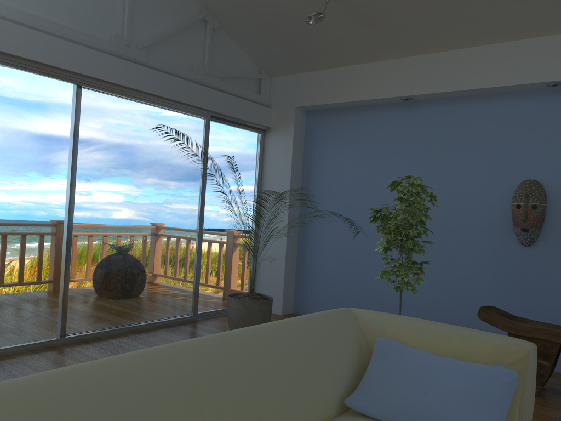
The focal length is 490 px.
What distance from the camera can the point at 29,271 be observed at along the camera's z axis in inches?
134

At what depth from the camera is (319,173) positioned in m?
5.14

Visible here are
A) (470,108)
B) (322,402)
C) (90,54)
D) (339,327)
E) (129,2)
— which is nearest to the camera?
(322,402)

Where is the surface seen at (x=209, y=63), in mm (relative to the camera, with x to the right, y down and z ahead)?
(-675, -1389, 4587)

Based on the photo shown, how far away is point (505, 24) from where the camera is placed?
12.1 feet

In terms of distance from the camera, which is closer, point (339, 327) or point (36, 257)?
point (339, 327)

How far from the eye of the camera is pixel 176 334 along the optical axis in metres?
4.09

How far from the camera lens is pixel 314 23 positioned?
380 centimetres

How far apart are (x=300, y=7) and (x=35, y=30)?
6.88 ft

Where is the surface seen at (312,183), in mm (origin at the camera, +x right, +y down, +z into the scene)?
(337, -284, 5192)

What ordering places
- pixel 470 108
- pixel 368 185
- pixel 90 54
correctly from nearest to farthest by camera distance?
pixel 90 54 → pixel 470 108 → pixel 368 185

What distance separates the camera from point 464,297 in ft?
13.7

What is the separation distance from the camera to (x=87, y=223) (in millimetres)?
3725

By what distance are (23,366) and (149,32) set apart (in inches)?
108

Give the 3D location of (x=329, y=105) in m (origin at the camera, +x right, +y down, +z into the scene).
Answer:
(0.50, -1.07, 4.95)

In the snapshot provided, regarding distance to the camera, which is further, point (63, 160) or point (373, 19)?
point (373, 19)

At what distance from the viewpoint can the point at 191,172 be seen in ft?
14.8

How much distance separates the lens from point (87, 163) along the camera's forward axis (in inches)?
146

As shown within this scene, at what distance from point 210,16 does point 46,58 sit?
1732mm

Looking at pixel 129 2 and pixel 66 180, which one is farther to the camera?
pixel 129 2

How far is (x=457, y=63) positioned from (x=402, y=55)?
1.67 feet

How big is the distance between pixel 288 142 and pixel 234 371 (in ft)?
12.6

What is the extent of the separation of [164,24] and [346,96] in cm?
180
